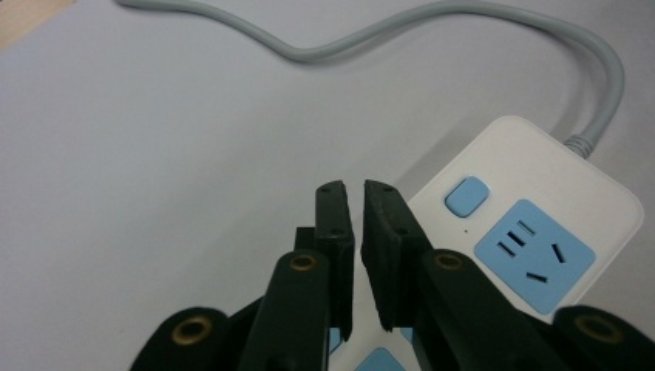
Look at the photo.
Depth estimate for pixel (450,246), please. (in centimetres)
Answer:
Estimated at 13.6 centimetres.
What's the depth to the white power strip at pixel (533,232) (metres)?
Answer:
The camera is 0.135 metres from the white power strip at pixel (533,232).
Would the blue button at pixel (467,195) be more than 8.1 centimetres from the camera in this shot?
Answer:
yes
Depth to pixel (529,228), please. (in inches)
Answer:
Around 5.3 inches.
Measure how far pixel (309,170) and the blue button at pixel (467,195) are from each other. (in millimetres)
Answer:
Looks like 83 millimetres.
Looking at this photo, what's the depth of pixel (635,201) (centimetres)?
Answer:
About 13.6 centimetres from the camera.
